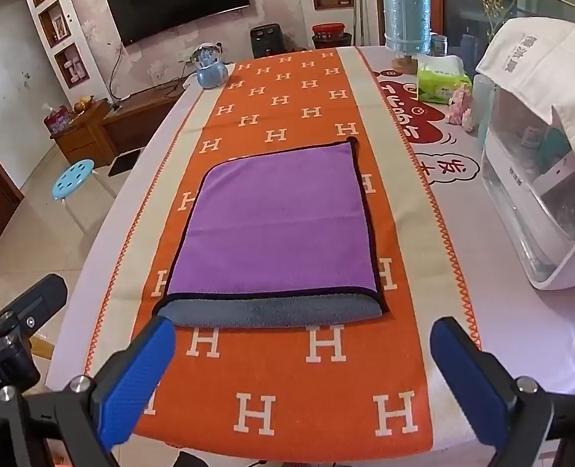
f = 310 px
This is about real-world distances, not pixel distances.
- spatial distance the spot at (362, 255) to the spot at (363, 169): 18.4 centimeters.
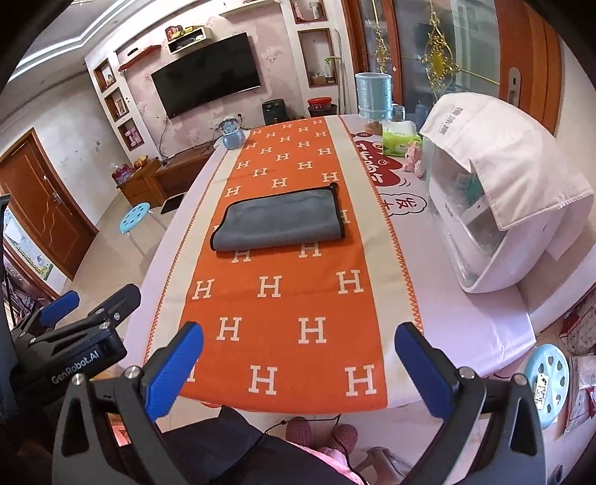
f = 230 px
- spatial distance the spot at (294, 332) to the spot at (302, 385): 9.0 centimeters.
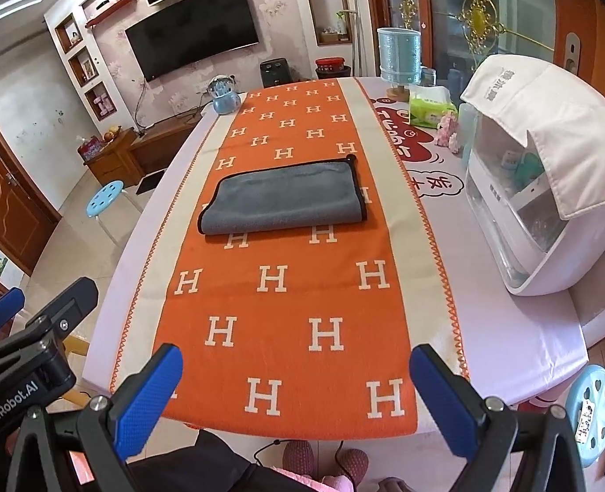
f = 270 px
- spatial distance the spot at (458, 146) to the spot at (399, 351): 48.5 centimeters.
